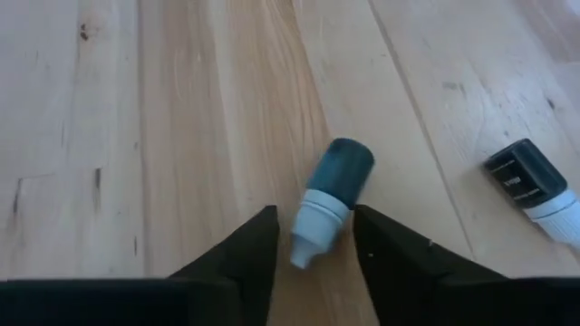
Would you say the point at (x=346, y=15) or the small bottle at (x=328, y=201) is farther from the camera? Answer: The point at (x=346, y=15).
How far is the small bottle at (x=328, y=201) from the point at (x=95, y=192)? Answer: Somewhere around 84 mm.
How far is the point at (x=95, y=192) from where the picture was taken? Answer: Roughly 106 mm.
Of the two, the point at (x=327, y=189) and the point at (x=268, y=47), which one is farther back? Answer: The point at (x=268, y=47) is farther.
Which is closest to the camera between the point at (x=86, y=148) and the point at (x=280, y=46)? Answer: Should be the point at (x=86, y=148).
Straight-line distance, the point at (x=268, y=47) to the point at (x=327, y=189)? Answer: 83 mm
